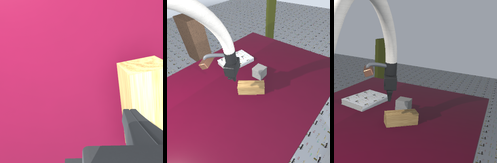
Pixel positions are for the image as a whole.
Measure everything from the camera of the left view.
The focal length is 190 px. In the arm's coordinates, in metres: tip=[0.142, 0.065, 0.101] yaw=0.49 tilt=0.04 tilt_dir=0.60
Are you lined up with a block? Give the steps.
Block: at (149, 90)
Spot straight below the gripper: (98, 66)
Error right in the image: about 0.052 m
Error up in the image: about -0.014 m
Image right, in the arm's axes = (cos(yaw), sin(yaw)) = (cos(0.49), sin(0.49)) = (0.882, 0.471)
Image up, in the arm's axes = (-sin(yaw), cos(yaw)) = (-0.471, 0.882)
Move = error right * image right + error up * image up = 0.052 * (0.882, 0.471) + (-0.014) * (-0.471, 0.882) = (0.052, 0.012) m
Target = tip + move = (0.142, 0.065) + (0.052, 0.012) = (0.194, 0.077) m
Length of the move = sqrt(0.052^2 + 0.012^2) = 0.053 m
Lined up (within 0.02 m)? 0.053 >= 0.02, so no
